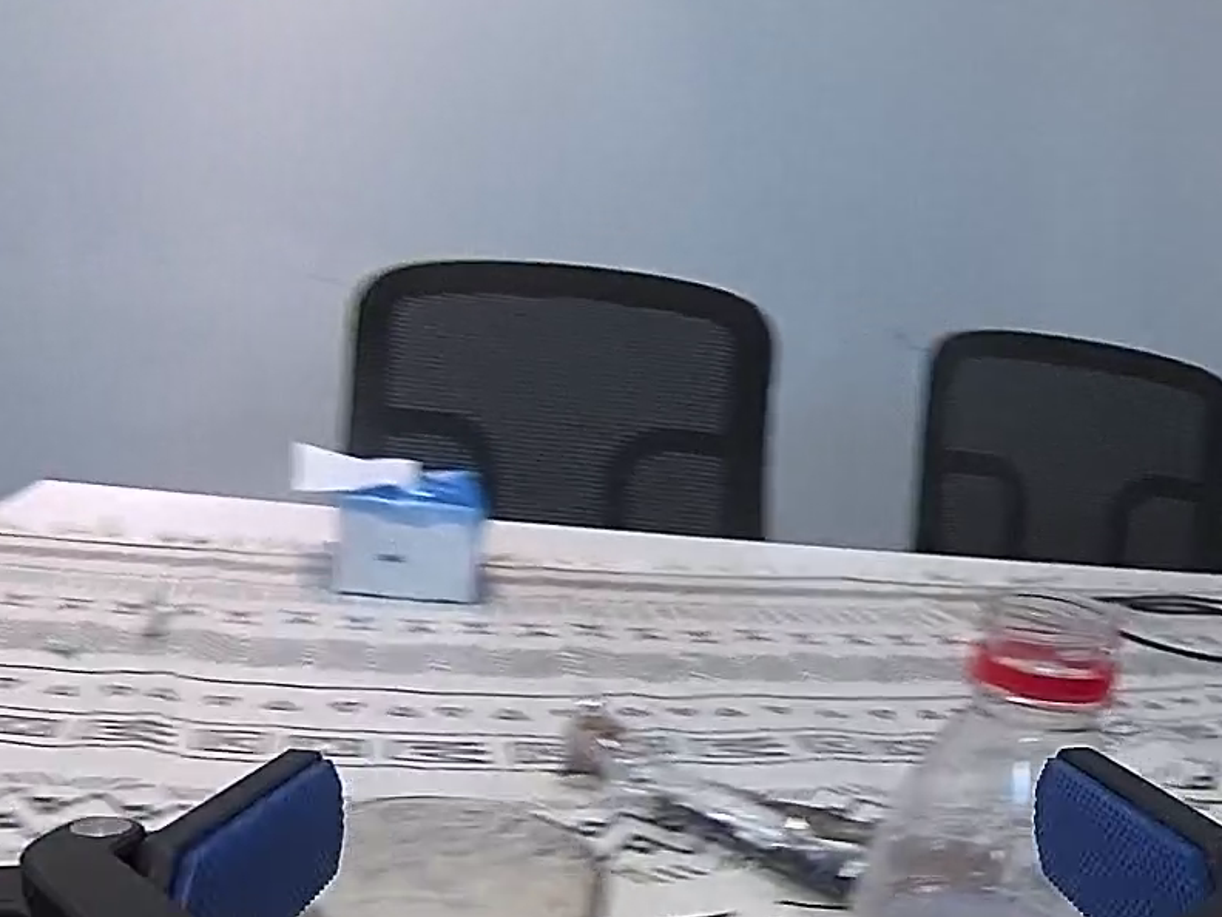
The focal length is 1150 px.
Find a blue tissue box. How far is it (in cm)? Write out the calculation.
Position in the image: (415, 539)
Opposite edges: (338, 531), (483, 538)
Size in pixels = sqrt((483 - 338)^2 + (538 - 531)^2) = 145 px
Physical size: about 10.0 cm
Depth = focal length * physical size / size in pixels = 1150 * 10.0 / 145 = 79.3 cm
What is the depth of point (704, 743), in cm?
58.4
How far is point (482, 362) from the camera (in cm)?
112.5
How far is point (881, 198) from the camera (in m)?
1.801
